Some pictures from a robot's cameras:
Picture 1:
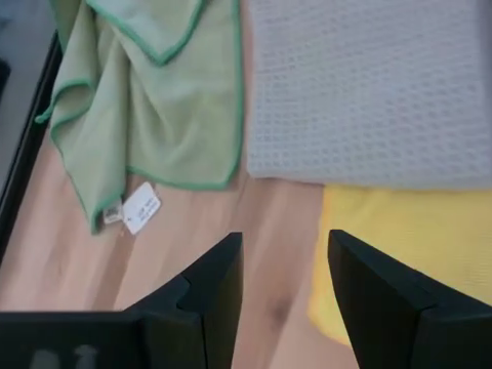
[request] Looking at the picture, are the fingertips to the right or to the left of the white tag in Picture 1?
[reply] right
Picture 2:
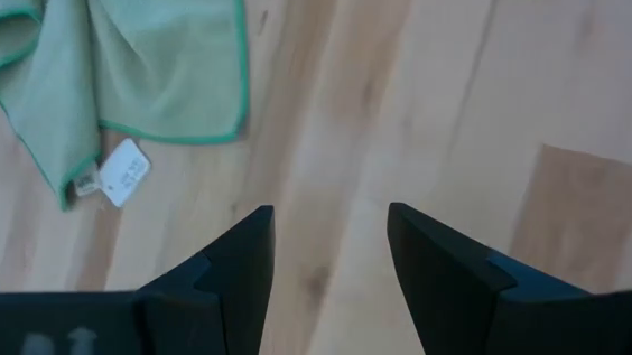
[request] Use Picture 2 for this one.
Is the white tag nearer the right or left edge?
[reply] left
